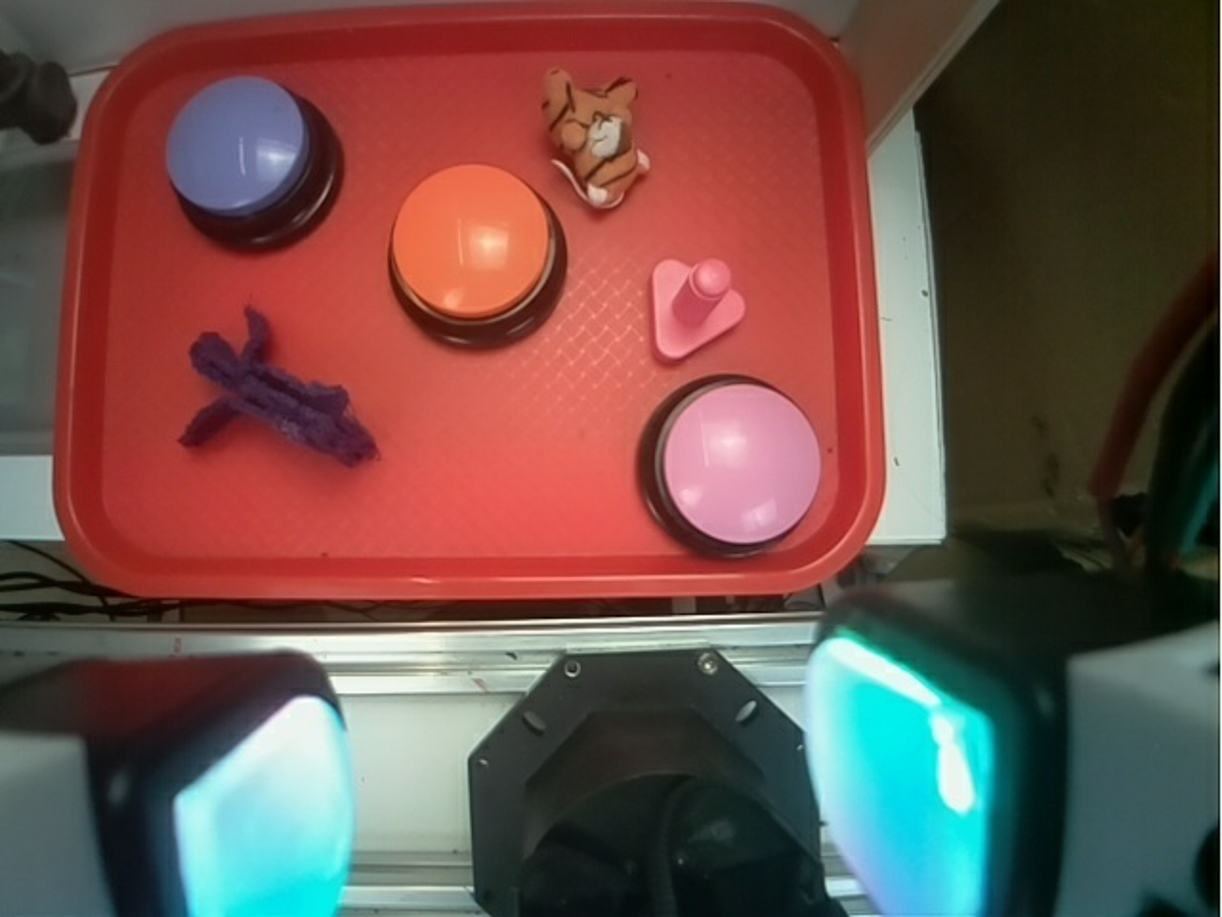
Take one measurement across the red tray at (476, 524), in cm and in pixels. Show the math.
True size ≈ 39.9 cm
Opposite edges: (64, 308), (875, 294)
Size in pixels = √((875 − 64)² + (308 − 294)²) = 811 px
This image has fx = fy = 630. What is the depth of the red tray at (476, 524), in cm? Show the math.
Distance = focal length × true size / size in pixels = 630 × 39.9 / 811 = 31.0 cm
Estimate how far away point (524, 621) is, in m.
0.293
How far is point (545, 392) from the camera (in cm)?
30.8
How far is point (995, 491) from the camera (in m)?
0.304
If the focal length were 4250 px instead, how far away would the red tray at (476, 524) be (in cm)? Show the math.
Distance = focal length × true size / size in pixels = 4250 × 39.9 / 811 = 209.1 cm
